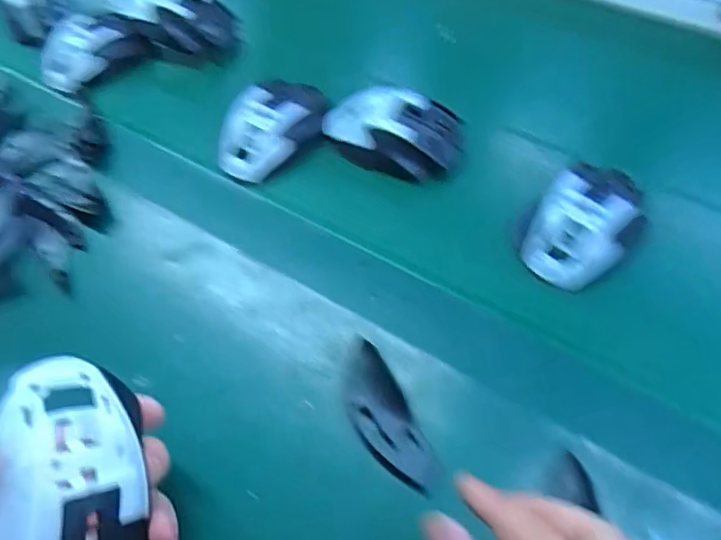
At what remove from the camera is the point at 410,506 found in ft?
1.06

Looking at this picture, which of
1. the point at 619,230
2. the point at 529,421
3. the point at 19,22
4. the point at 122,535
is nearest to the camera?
the point at 122,535

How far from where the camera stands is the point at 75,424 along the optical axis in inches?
10.36

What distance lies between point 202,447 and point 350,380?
104mm

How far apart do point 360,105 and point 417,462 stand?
0.30 metres

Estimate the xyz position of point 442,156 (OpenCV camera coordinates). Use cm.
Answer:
(6.9, -9.6, 46.7)

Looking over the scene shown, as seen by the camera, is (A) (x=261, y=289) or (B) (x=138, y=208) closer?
(A) (x=261, y=289)

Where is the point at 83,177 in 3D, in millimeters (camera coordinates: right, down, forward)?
(-243, -82, 487)

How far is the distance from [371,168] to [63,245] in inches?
10.11

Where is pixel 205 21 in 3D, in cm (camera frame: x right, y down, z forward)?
(-16.1, -25.8, 57.7)

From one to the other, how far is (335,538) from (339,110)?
348 mm

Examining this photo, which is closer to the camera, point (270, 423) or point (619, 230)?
point (270, 423)

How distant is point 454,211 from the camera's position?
446mm

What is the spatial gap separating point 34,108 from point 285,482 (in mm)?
432

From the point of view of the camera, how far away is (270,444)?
0.35 m

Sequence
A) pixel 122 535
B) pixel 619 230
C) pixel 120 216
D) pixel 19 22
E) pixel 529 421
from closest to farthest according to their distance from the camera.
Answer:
pixel 122 535 < pixel 529 421 < pixel 619 230 < pixel 120 216 < pixel 19 22

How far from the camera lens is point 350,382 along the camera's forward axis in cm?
36.1

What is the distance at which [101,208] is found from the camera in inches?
17.96

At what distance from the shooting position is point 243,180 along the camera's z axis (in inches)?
18.77

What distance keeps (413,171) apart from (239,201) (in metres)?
0.15

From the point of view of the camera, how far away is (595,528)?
22.7 cm

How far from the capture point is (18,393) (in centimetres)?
25.5

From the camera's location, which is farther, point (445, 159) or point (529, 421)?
point (445, 159)
